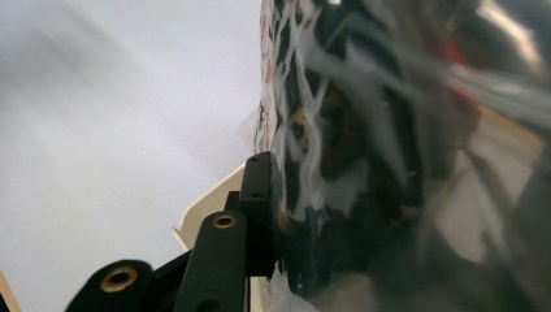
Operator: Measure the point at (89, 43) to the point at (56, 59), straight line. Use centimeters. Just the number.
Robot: 5.0
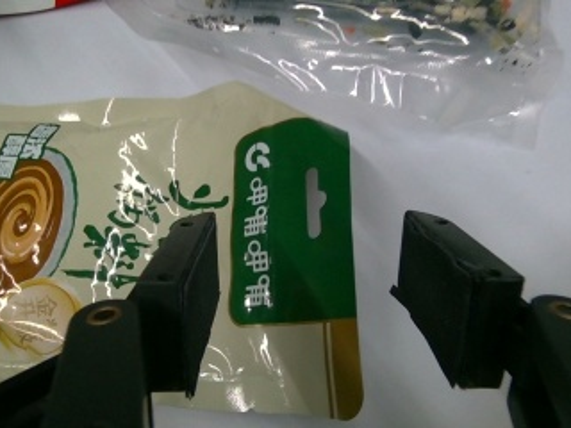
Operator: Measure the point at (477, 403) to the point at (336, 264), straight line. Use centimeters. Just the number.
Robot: 7.2
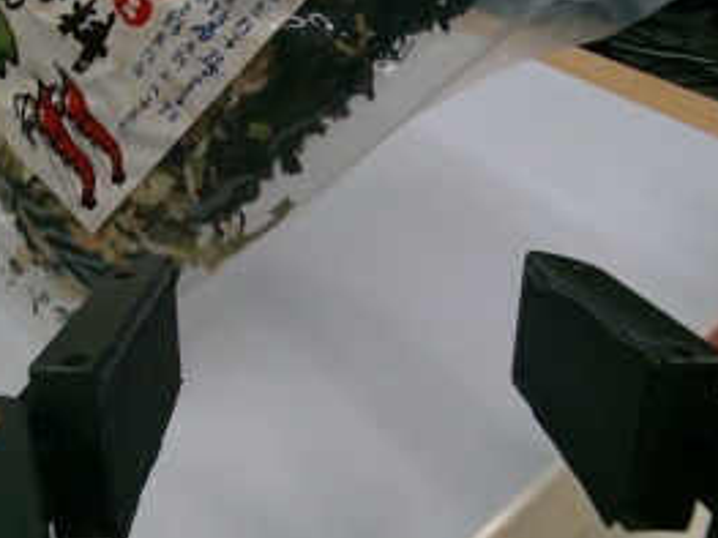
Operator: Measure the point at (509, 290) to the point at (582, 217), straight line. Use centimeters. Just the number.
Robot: 7.1
